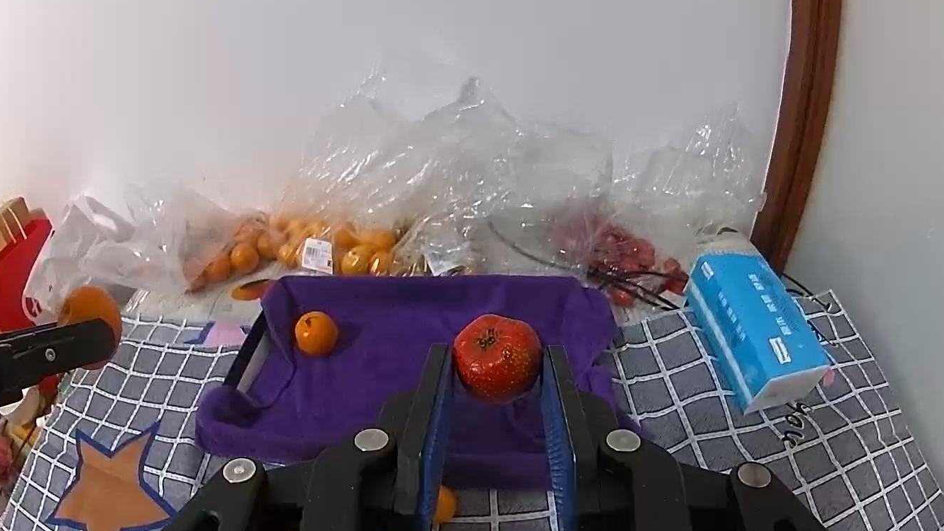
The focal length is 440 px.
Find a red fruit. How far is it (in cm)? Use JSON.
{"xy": [494, 351], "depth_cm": 10.9}
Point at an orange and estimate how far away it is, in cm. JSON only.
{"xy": [314, 332], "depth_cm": 37.7}
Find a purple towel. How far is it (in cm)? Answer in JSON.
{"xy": [302, 402], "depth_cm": 34.4}
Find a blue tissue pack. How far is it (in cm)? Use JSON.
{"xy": [769, 354], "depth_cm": 30.1}
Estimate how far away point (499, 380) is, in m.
0.11
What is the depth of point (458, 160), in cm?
44.9
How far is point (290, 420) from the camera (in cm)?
32.8
